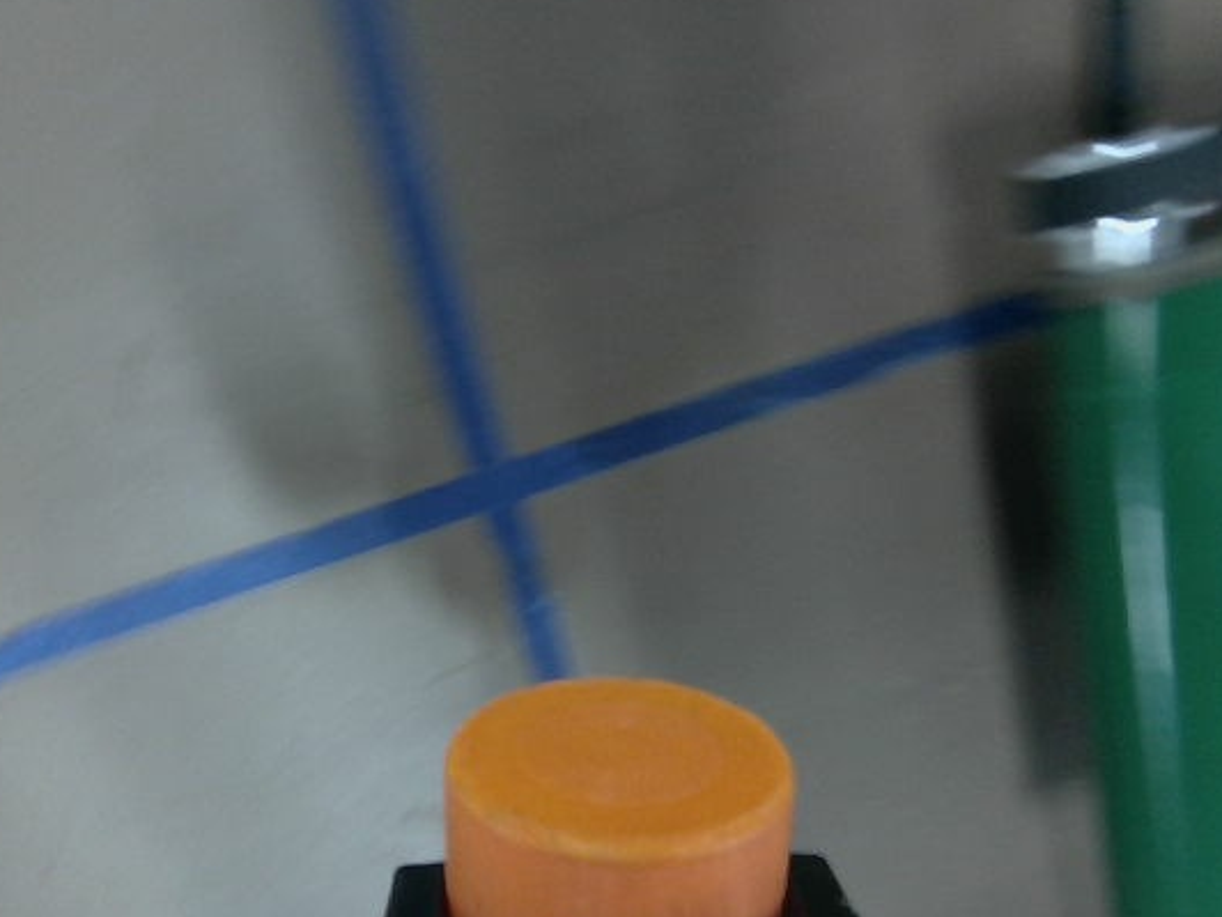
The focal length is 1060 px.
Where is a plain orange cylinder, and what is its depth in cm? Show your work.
Pixel: (616, 810)
Opposite edges: (449, 883), (784, 883)
Apparent size = 784 - 449 = 335 px
Physical size ≈ 4.3 cm
Depth = focal length · physical size / apparent size = 1060 · 4.3 / 335 = 13.6 cm
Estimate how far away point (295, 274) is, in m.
0.24
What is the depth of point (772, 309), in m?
0.25
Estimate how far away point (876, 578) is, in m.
0.27
